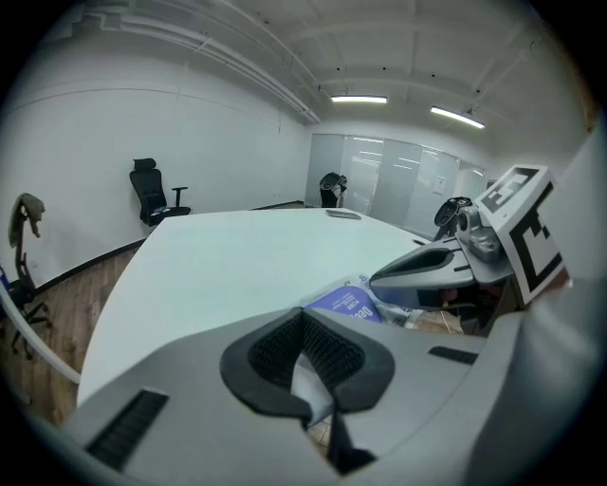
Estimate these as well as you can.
Tell me how far it is between pixel [366, 186] and pixel [190, 246]. In metres, please.
=> around 4.37 m
What's the distance between pixel [354, 227] and pixel [343, 111], in metres?
=> around 4.75 m
Where along the depth axis is pixel [354, 227], counting from the camera, in metres?
=> around 0.49 m
Need depth of pixel [343, 111] from the camera. In metres, please.
=> around 3.25 m
Please determine how far apart pixel [428, 169] and pixel [266, 205] are. In metres, please.
=> around 4.42 m
Looking at this photo, what's the depth of pixel [366, 186], in metres?
=> around 3.76 m
Camera-to-pixel [276, 261] range, in metres?
=> around 0.24 m
